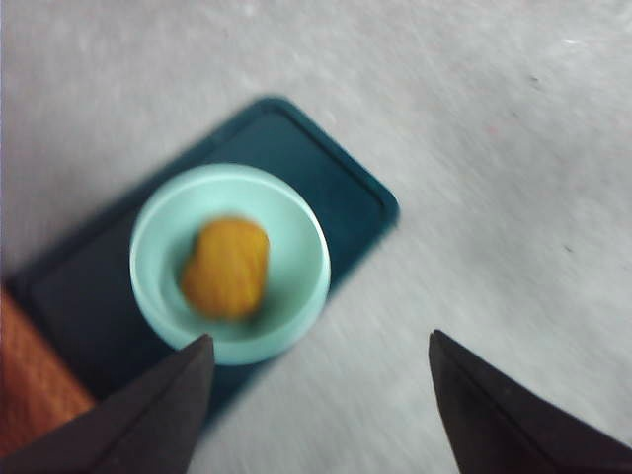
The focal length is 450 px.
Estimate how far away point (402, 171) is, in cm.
40.4
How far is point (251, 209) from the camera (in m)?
0.334
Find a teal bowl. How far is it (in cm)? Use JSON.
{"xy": [298, 248], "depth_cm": 31.7}
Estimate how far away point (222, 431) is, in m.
0.294
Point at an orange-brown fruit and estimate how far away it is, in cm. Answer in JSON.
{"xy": [228, 268], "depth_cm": 29.6}
